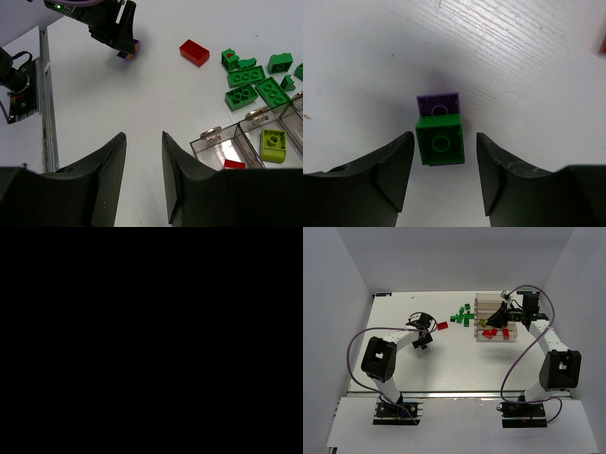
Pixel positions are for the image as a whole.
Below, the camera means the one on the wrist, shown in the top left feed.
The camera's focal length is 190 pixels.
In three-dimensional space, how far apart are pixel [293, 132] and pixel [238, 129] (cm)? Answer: 10.3 cm.
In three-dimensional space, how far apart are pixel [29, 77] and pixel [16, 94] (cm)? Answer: 7.0 cm.
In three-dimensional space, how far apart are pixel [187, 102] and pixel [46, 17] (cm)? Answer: 69.4 cm.
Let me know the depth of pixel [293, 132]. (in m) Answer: 0.304 m.
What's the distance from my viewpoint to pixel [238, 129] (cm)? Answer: 28.5 cm.
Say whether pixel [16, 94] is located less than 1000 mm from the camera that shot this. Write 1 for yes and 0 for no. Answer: 1
